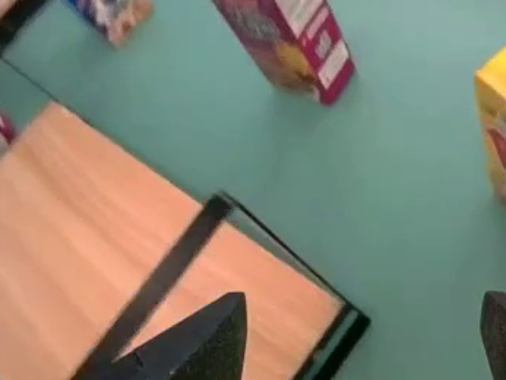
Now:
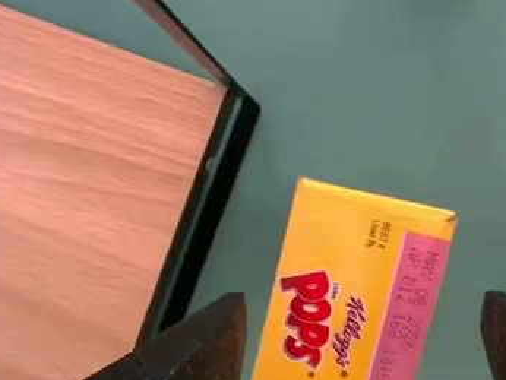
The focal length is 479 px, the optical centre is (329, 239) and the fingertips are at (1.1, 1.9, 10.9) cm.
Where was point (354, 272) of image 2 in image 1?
out of view
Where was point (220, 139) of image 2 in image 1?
[330, 338]
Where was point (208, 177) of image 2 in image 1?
[315, 364]
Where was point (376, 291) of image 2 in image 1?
out of view
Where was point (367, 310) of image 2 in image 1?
out of view
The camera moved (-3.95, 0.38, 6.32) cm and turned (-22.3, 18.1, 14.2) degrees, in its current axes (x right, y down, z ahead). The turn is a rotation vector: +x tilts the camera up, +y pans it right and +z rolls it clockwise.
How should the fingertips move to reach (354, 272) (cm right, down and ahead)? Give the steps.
Same point in image 1: out of view, so can't triangulate
Depth ≈ 12.1 cm
Right of the camera = (x − centre x) × depth ÷ focal length = (354 − 329) × 12.1 ÷ 479 = 0.6 cm
Down from the camera = (y − centre y) × depth ÷ focal length = (272 − 239) × 12.1 ÷ 479 = 0.8 cm
From the fingertips = (right, down, depth) − fingertips = (0.6, 0.8, 12.1) − (1.1, 1.9, 10.9) = (-0.5, -1.1, 1.2) cm
Between the fingers? maybe
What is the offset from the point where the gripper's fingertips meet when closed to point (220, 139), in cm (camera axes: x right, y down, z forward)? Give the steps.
Same point in image 1: (330, 338)
Lens distortion: small
With the camera's turn undone = (330, 338) rotated by (22.3, -18.1, -14.2) degrees = (175, 166)
Shift in x = 175 − 220 = -45 px
Pixels from centre = 175 − 329 = -154 px
Depth = (focal length × move right − pixels from centre × move ahead) ÷ shift = (479 × (-3.95) − (-154) × 6.32) ÷ (-45) = (-1892.05 − (-973.28)) ÷ (-45) = -918.77 ÷ (-45) = 20.4 cm
Right of the camera = (x − centre x) × depth ÷ focal length = (220 − 329) × 20.4 ÷ 479 = -4.6 cm
Down from the camera = (y − centre y) × depth ÷ focal length = (139 − 239) × 20.4 ÷ 479 = -4.3 cm
From the fingertips = (right, down, depth) − fingertips = (-4.6, -4.3, 20.4) − (1.1, 1.9, 10.9) = (-5.7, -6.2, 9.5) cm
Between the fingers? no
